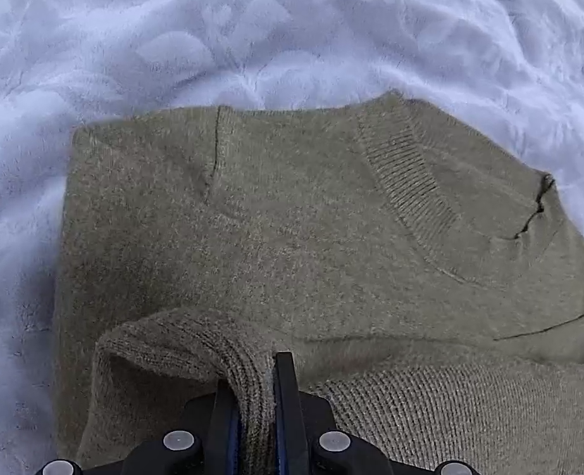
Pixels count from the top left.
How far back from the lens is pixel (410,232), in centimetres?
I'd estimate 22.2 cm.

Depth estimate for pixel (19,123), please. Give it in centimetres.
It's roughly 16.5 cm from the lens.

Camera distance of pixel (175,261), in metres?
Pixel (175,261) sits about 0.175 m away.

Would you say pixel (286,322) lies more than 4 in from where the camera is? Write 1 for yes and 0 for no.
1

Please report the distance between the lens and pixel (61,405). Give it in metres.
0.153 m.

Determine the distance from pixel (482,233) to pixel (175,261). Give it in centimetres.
~19.5 cm

